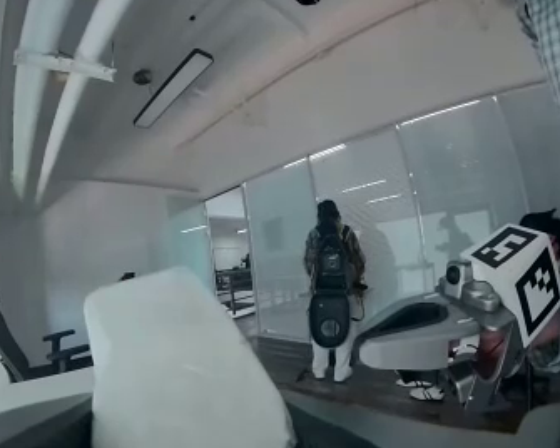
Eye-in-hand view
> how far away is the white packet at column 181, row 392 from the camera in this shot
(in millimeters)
About 61 mm
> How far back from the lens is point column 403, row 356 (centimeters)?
About 19.9 cm
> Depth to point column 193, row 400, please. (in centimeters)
About 5.9 cm
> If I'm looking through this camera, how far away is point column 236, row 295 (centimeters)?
About 438.7 cm
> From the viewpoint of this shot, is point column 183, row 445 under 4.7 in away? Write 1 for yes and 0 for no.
1
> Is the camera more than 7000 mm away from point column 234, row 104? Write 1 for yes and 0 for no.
0
